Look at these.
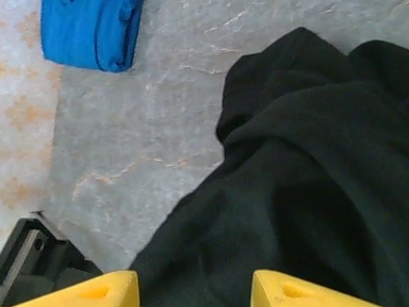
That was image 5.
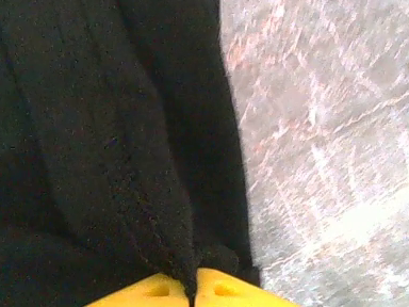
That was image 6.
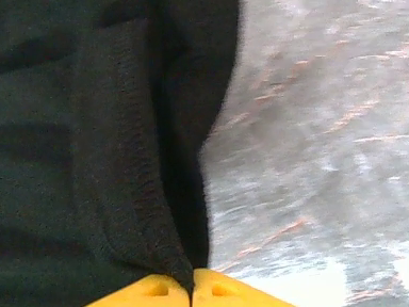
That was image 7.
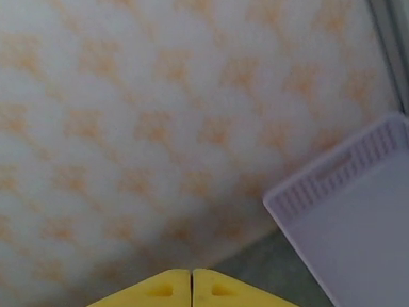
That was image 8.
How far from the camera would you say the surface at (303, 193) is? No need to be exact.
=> 682 millimetres
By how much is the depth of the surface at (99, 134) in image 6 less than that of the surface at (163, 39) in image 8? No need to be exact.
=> 402 millimetres
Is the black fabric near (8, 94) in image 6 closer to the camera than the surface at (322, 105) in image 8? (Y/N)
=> Y
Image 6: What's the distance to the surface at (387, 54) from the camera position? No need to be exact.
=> 143 millimetres
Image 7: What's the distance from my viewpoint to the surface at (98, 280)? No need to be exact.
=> 170 millimetres
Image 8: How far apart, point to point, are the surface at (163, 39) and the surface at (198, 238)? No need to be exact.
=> 354 millimetres
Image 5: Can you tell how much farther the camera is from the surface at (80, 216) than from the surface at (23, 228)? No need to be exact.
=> 406 millimetres
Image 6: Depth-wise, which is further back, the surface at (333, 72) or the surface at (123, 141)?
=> the surface at (333, 72)
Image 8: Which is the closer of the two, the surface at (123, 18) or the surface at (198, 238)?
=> the surface at (123, 18)
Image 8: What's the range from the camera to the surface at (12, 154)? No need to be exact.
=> 553 millimetres
